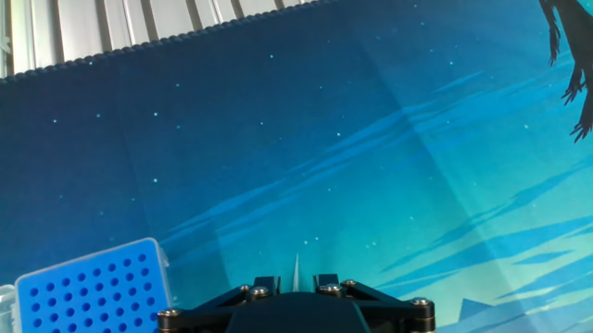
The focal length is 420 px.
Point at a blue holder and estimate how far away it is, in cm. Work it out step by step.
Position in the image: (99, 294)
Endpoints: (20, 312), (166, 281)
Size in the image = √((166 - 20)² + (312 - 281)²) = 149 px
True size ≈ 8.3 cm
Depth = focal length × true size / size in the image = 420 × 8.3 / 149 = 23.4 cm
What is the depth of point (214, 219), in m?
0.30
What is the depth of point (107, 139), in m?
0.33
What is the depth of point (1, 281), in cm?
27.8
